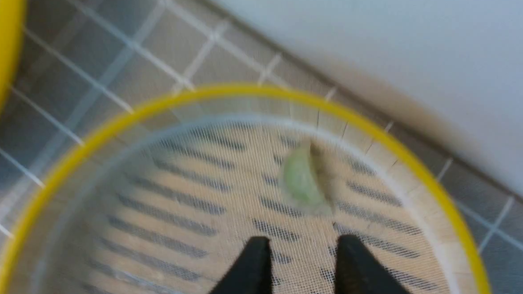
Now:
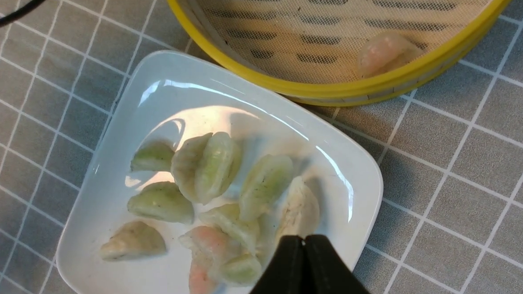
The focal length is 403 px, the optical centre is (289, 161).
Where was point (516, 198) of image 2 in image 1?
out of view
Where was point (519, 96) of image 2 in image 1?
out of view
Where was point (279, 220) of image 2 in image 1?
out of view
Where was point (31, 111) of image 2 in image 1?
out of view
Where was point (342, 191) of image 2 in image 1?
out of view
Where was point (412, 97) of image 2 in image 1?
out of view
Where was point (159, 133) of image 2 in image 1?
out of view
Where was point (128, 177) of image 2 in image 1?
out of view
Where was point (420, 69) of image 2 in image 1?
out of view
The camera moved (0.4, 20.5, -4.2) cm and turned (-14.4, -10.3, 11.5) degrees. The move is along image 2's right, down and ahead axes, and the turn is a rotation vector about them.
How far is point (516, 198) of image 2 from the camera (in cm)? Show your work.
Match in image 1: out of view, so can't triangulate
Depth ≈ 29.9 cm
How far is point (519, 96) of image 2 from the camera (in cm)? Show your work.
Match in image 1: out of view, so can't triangulate
Depth ≈ 29.9 cm
